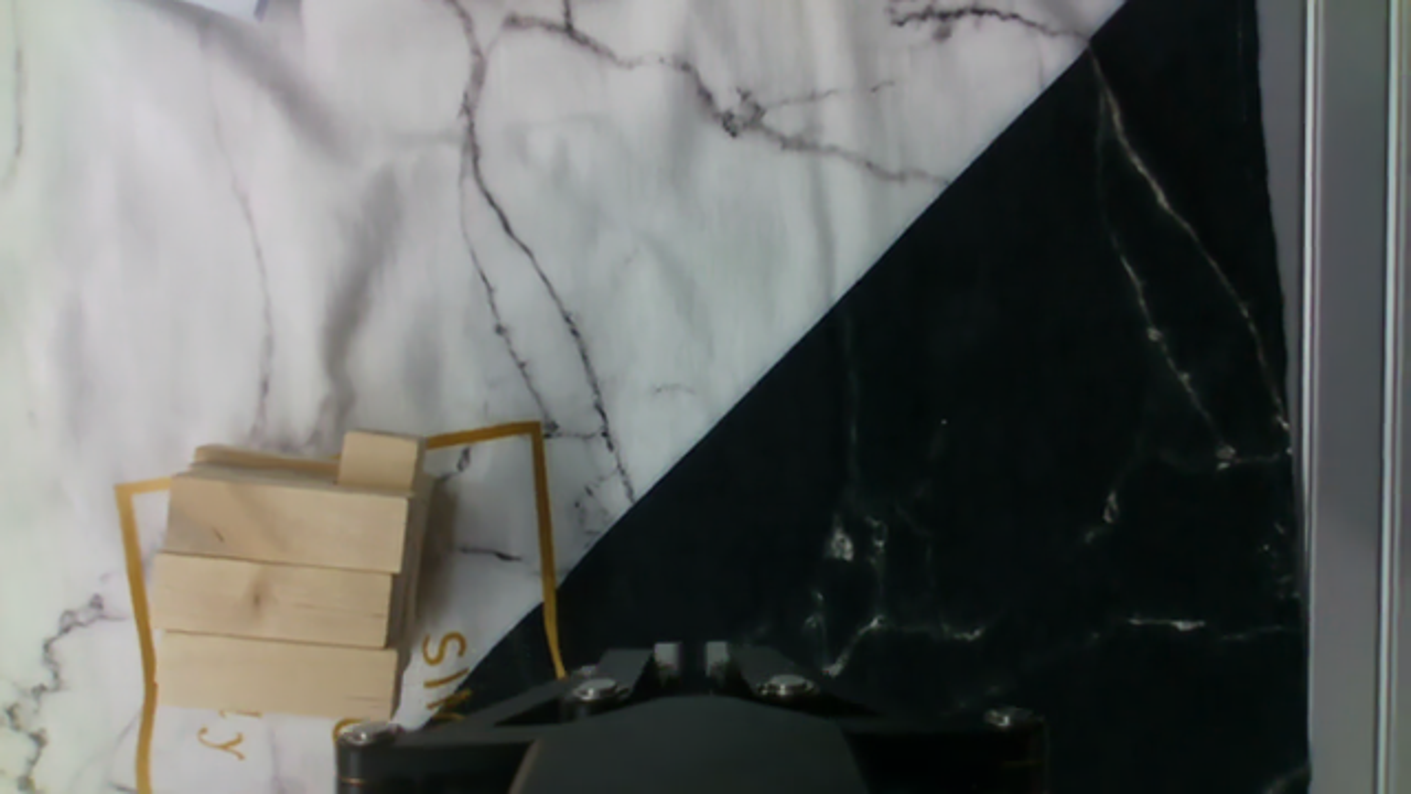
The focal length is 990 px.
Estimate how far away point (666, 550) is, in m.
0.42
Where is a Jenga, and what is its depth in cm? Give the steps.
Pixel: (287, 563)
Edges: (275, 711), (297, 459)
Span in pixels = √((297 - 275)² + (711 - 459)²) = 253 px
Actual span ≈ 8.5 cm
Depth = focal length · actual span / span in pixels = 990 · 8.5 / 253 = 33.3 cm
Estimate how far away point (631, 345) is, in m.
0.42
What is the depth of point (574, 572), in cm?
42.0
